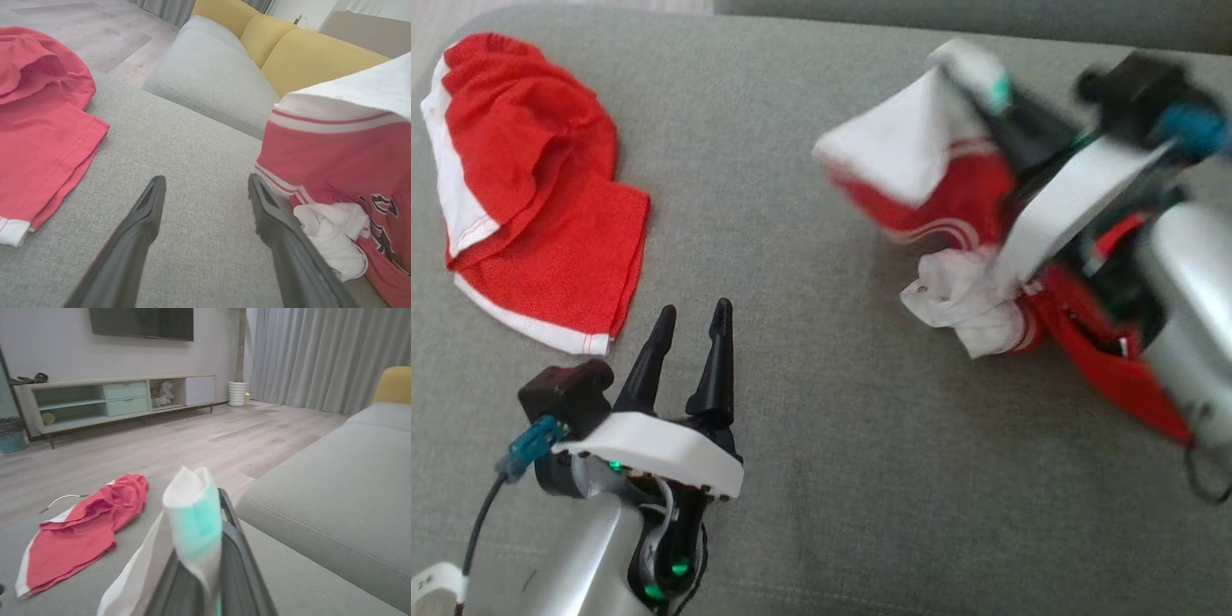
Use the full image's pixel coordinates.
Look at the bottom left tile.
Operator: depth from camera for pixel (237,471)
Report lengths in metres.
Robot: 1.429
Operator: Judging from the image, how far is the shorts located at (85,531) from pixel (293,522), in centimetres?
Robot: 43.2
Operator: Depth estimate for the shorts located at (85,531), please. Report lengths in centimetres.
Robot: 36.7
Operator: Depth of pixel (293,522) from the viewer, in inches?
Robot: 18.8
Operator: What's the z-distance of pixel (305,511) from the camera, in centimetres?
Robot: 48.4
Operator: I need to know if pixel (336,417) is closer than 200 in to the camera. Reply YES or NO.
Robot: YES.
